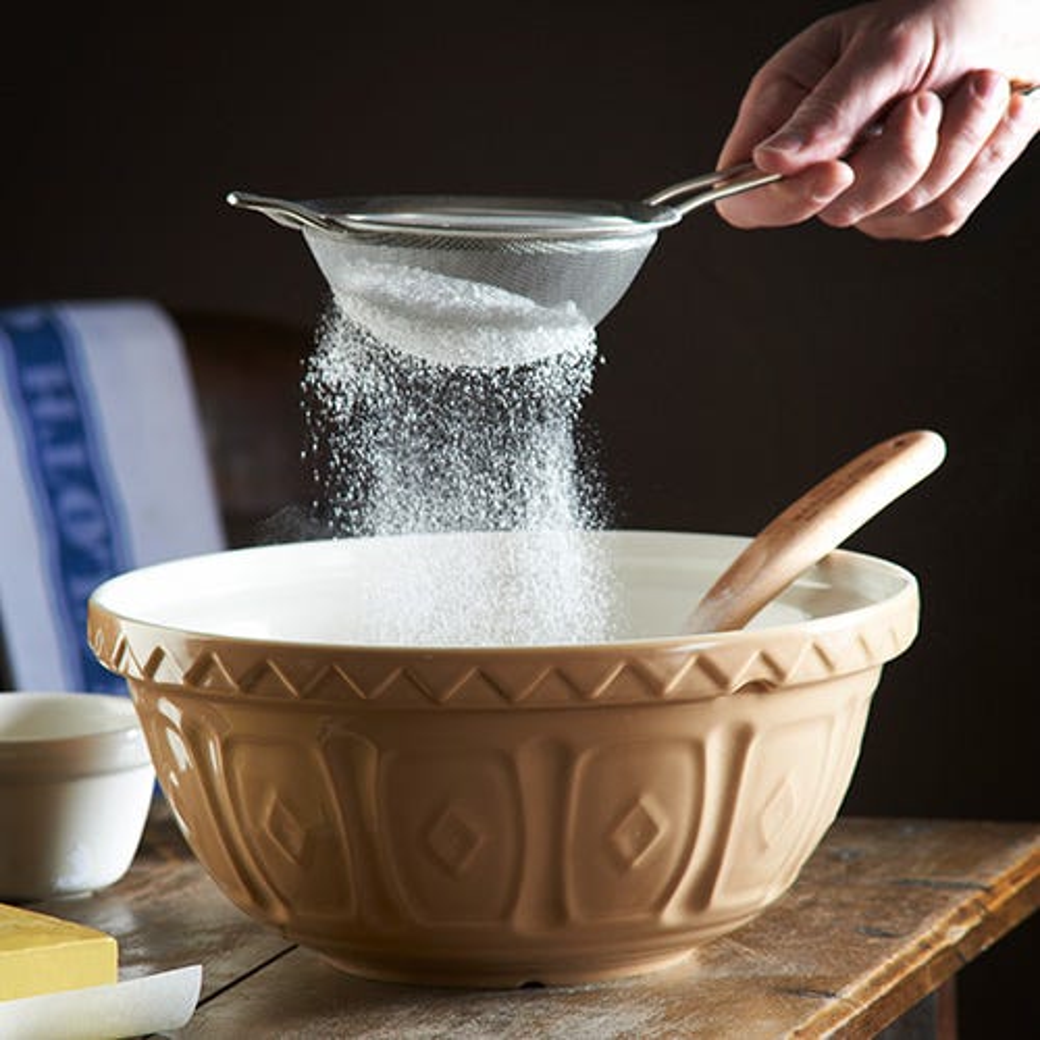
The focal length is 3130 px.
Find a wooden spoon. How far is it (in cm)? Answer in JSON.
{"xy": [816, 527], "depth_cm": 109.2}
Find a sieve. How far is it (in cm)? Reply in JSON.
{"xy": [489, 263], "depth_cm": 117.9}
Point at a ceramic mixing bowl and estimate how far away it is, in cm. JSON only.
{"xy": [502, 756], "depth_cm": 100.1}
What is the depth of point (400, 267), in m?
1.180
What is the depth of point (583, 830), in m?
1.011
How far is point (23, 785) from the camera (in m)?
1.158
